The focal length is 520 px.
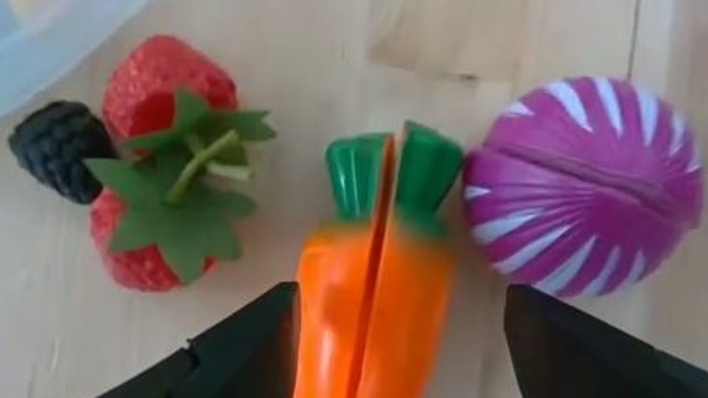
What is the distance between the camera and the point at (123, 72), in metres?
0.12
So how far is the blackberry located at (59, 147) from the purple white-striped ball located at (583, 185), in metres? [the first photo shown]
0.12
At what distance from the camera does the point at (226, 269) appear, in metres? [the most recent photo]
0.14
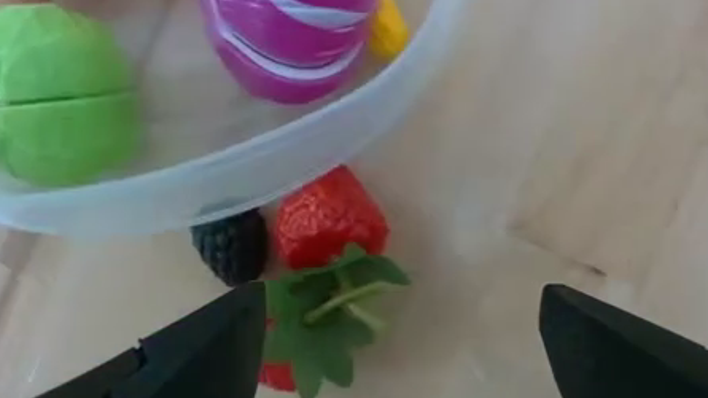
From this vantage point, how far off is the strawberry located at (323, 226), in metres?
0.14
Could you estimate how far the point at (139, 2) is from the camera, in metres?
0.17
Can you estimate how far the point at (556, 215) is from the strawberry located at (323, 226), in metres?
0.08
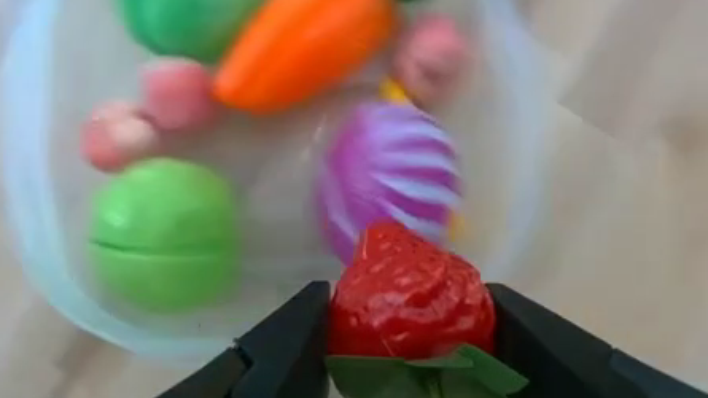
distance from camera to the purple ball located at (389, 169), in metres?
0.16
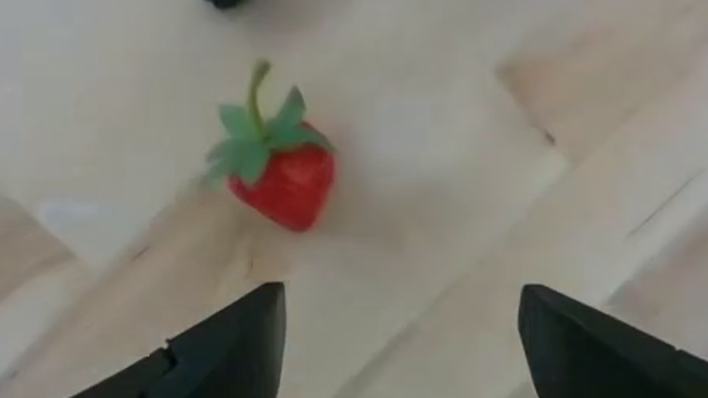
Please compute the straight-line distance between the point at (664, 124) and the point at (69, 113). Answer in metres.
0.21
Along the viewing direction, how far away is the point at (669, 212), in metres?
0.20
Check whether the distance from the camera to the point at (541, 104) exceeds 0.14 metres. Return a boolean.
true
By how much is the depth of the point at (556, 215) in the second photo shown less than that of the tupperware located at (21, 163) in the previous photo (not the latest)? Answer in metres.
0.03
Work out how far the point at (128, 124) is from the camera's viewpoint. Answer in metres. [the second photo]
0.15
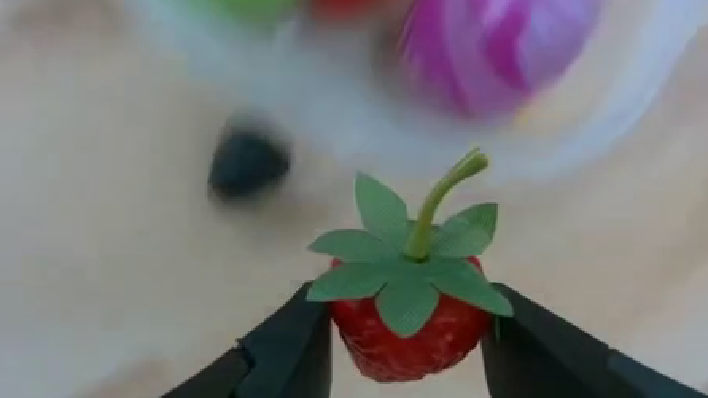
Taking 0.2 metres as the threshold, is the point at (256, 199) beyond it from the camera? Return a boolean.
false
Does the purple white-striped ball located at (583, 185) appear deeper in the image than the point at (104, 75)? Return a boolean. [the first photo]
false
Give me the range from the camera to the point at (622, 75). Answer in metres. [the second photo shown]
0.18
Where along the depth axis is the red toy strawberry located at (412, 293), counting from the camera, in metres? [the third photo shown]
0.09
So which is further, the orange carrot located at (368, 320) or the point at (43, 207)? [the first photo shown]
point at (43, 207)
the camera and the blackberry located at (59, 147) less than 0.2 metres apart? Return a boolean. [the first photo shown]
true
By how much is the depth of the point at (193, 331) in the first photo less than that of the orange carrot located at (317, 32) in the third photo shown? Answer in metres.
0.04
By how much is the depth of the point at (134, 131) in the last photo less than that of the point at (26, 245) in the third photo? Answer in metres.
0.04
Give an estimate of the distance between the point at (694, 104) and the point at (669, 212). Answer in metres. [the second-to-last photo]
0.04
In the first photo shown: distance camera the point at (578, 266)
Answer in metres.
0.11
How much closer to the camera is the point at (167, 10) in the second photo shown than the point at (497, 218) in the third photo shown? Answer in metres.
0.05
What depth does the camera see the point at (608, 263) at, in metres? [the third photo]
0.22
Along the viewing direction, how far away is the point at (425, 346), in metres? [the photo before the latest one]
0.18
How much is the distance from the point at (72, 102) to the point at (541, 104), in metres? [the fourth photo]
0.15
